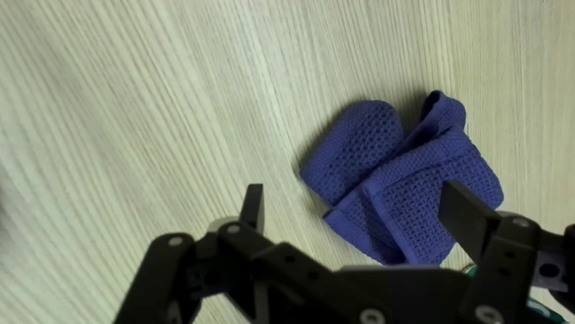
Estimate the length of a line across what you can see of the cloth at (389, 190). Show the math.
Real span ≈ 15.3 cm
Edge pixels: (342, 237), (465, 116)
Span in pixels = √((465 − 342)² + (237 − 116)²) = 173 px
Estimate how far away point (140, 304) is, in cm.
8.0
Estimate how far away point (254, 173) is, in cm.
24.9
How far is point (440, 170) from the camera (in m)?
0.238
